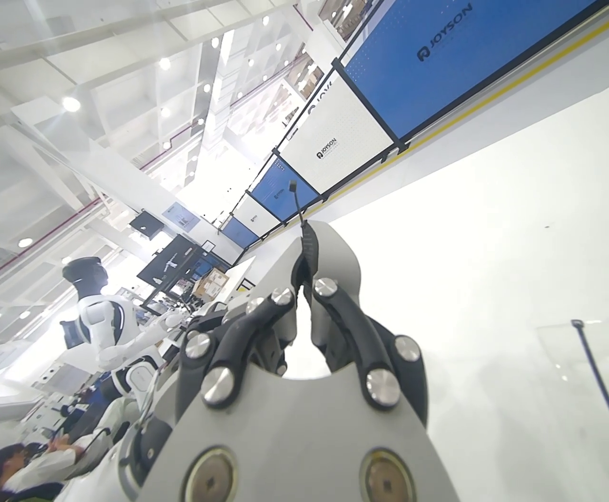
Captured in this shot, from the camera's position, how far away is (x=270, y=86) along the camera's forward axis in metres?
6.50

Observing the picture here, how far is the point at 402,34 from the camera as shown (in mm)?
1661

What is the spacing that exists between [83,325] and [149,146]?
6.47m

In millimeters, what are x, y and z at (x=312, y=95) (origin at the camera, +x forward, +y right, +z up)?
(2246, 50, 1522)

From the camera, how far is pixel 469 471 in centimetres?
15.9

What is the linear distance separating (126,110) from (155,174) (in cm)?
159.5

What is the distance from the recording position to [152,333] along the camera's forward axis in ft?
4.00

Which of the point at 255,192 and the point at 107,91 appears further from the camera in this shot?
the point at 107,91

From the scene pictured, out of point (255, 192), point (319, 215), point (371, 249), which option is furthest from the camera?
point (255, 192)

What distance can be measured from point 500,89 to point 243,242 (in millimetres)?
4596

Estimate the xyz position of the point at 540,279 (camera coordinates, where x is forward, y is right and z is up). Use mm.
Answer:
(204, 220, -38)

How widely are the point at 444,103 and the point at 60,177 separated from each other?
7.38 metres

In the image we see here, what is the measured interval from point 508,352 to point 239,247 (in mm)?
5202

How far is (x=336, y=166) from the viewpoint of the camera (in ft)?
8.96

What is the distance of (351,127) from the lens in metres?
2.32

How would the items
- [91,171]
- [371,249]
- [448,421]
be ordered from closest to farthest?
[448,421]
[371,249]
[91,171]

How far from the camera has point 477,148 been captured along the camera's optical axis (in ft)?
4.50

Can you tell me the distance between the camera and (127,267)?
5311 mm

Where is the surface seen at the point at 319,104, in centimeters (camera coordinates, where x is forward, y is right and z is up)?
(228.2, 12.2, 144.4)

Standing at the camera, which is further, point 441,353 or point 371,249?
point 371,249

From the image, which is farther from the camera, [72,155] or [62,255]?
[62,255]

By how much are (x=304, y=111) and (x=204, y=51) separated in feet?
18.68

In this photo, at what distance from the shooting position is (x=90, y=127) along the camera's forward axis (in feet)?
15.33
